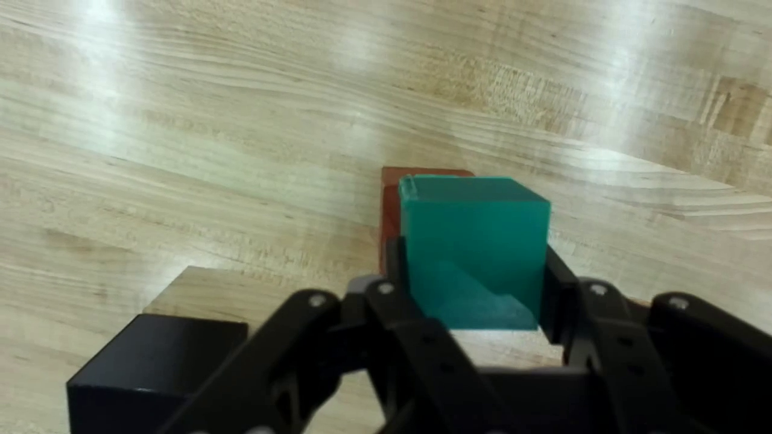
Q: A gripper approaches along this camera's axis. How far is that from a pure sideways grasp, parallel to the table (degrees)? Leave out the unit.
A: 75
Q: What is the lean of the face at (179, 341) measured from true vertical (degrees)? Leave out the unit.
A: 0
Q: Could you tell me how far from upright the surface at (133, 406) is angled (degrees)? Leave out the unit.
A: 89
